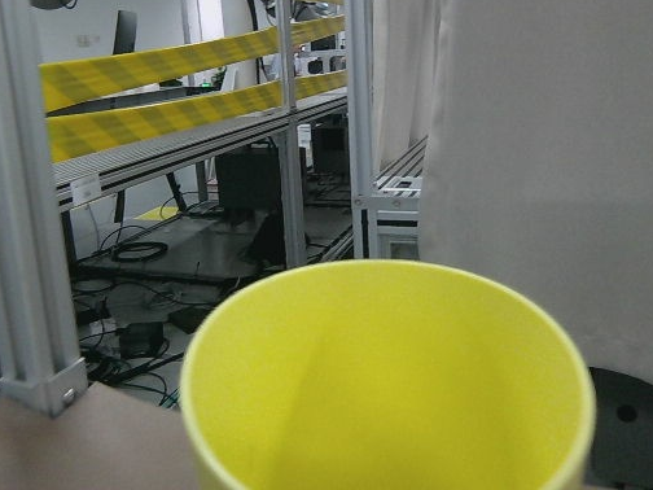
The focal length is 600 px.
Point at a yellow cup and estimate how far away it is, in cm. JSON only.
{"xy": [403, 411], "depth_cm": 16.1}
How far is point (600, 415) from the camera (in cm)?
107.1
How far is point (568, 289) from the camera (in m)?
0.813
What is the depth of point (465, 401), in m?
0.153
